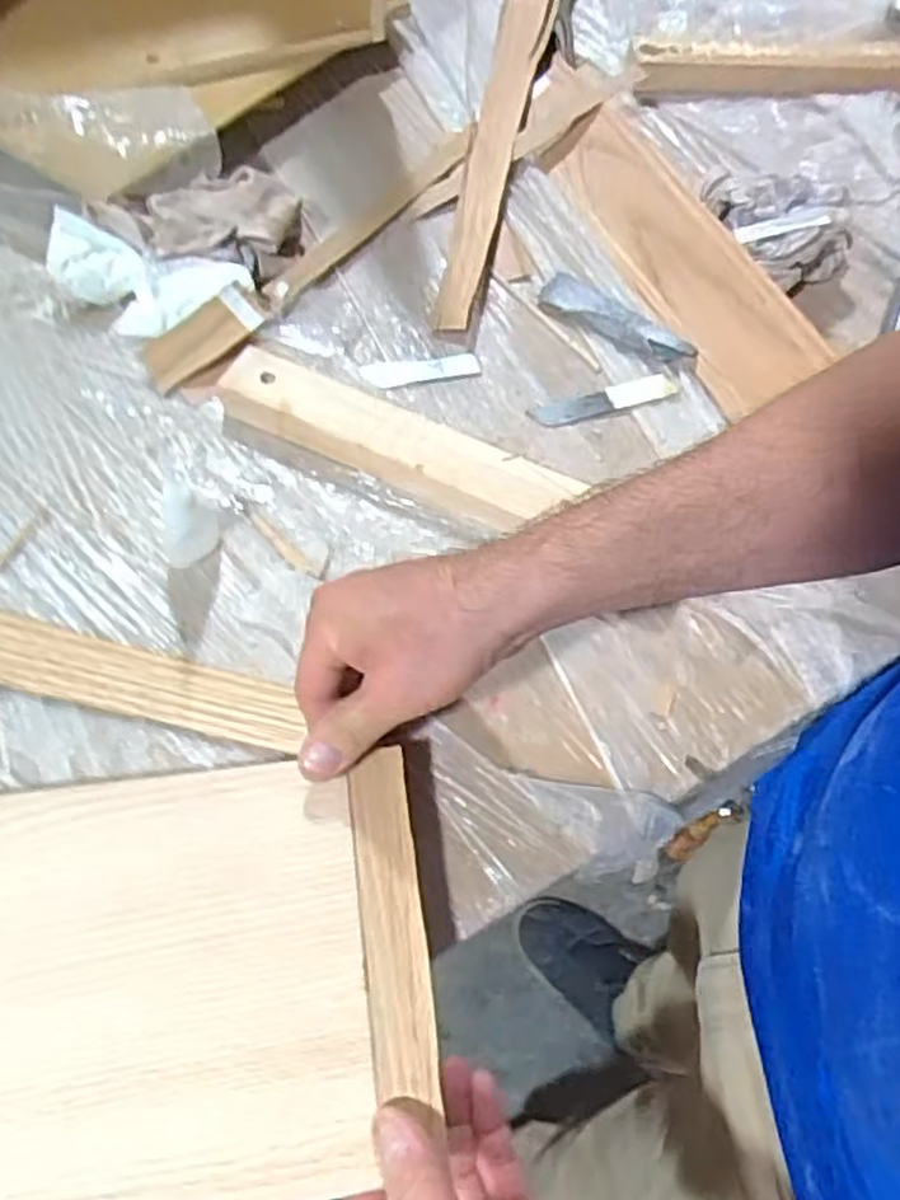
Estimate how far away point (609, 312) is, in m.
0.584
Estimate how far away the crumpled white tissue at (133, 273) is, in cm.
56.8
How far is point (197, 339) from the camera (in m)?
0.553
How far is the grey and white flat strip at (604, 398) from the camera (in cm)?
56.8
